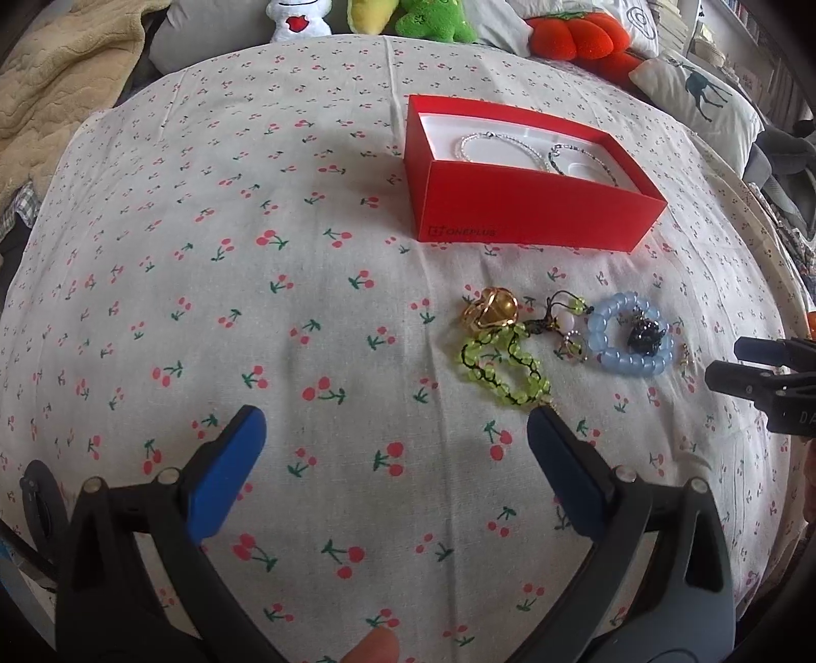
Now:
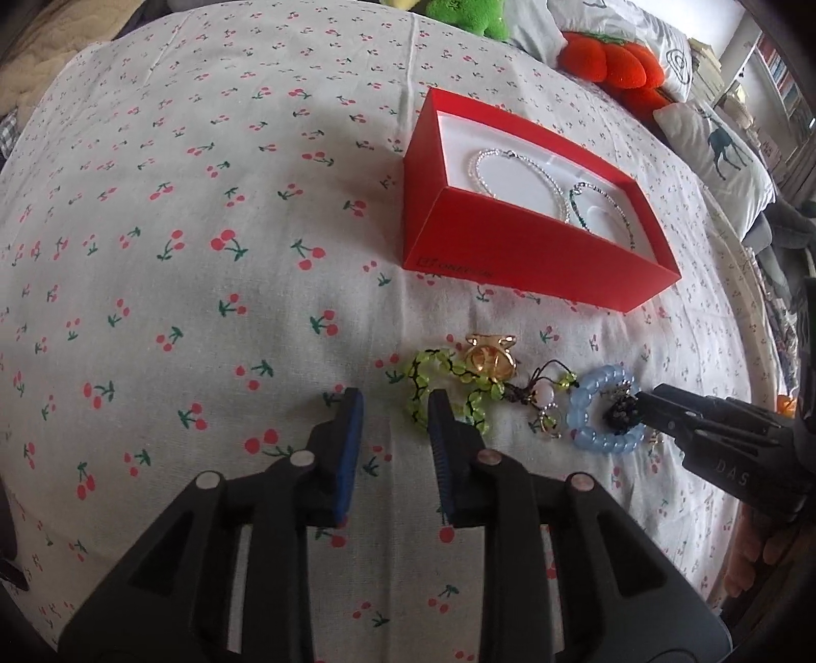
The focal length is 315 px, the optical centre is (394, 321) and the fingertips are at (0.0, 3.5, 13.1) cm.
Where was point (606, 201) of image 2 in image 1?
[584, 156]
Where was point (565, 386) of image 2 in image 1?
[579, 312]
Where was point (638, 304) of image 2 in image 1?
[638, 241]
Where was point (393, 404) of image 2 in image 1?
[432, 341]
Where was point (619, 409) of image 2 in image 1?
[641, 332]
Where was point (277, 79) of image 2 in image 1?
[281, 116]
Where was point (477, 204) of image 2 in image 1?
[462, 168]
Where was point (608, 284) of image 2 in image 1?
[602, 225]
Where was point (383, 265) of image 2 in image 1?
[401, 239]
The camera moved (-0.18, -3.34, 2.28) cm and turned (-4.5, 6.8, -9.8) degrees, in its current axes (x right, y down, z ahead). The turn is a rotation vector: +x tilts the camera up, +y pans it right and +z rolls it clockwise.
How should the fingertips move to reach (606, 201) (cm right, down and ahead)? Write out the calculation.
Same point in image 1: (584, 156)
Lens distortion: too large to triangulate
Depth by eye ~ 17.4 cm
Right of the camera ~ 15.1 cm
Down from the camera ~ -8.5 cm
Offset = (right, down, depth) - fingertips = (15.1, -8.5, 17.4) - (0.0, 3.5, 13.1) = (15.1, -12.0, 4.3) cm
Between the fingers? no
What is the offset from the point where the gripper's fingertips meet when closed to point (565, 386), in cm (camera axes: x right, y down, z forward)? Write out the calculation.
Same point in image 1: (579, 312)
Lens distortion: large, but it has little effect on this depth
With the camera's turn undone = (579, 312) rotated by (4.5, -6.8, 9.8) degrees = (533, 315)
Disparity in y = 315 - 386 = -71 px
Pixels from centre = 315 - 321 = -6 px
Depth = (focal length * move down - pixels from centre * move ahead) / disparity = (315 * (-3.34) - (-6) * 2.28) / (-71) = (-1052.1 - (-13.68)) / (-71) = -1038.42 / (-71) = 14.6 cm
Right of the camera ~ 9.0 cm
Down from the camera ~ 3.4 cm
Offset = (right, down, depth) - fingertips = (9.0, 3.4, 14.6) - (0.0, 3.5, 13.1) = (9.0, -0.1, 1.5) cm
Between the fingers? no
